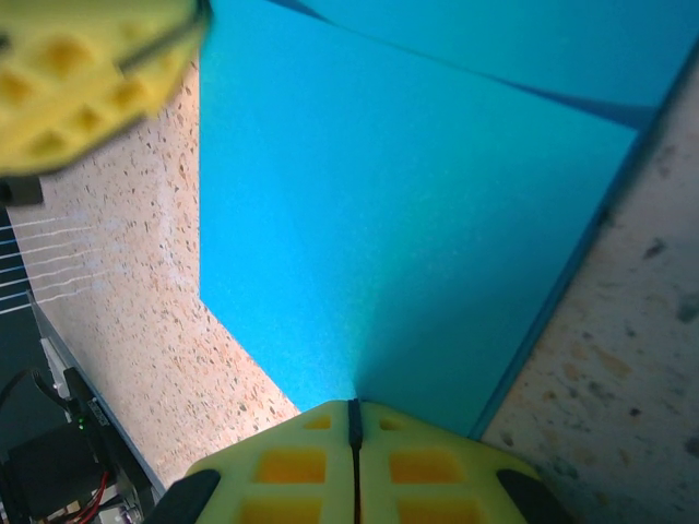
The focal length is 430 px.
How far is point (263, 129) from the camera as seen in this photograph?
3.59 inches

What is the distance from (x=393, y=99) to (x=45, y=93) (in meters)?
0.07

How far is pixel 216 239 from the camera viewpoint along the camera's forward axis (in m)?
0.12

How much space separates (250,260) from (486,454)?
0.236ft

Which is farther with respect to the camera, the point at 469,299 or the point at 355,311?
the point at 355,311

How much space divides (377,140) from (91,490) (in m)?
0.41

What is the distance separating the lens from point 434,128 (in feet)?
0.20

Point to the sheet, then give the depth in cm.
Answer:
(382, 218), 7.4 cm

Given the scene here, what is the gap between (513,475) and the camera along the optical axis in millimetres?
61

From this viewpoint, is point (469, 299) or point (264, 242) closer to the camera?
point (469, 299)

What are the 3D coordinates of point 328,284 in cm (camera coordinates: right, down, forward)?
(-0.5, 0.4, 9.0)

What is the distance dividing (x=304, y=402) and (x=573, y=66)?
0.308 ft

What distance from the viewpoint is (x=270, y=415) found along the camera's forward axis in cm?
12.9

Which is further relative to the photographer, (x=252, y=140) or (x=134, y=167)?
(x=134, y=167)

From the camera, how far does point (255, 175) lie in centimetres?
9.8

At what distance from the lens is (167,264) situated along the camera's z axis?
157 millimetres

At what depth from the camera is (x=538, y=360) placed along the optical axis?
6.0cm

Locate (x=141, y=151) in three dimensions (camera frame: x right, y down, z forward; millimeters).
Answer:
(-72, -39, 145)
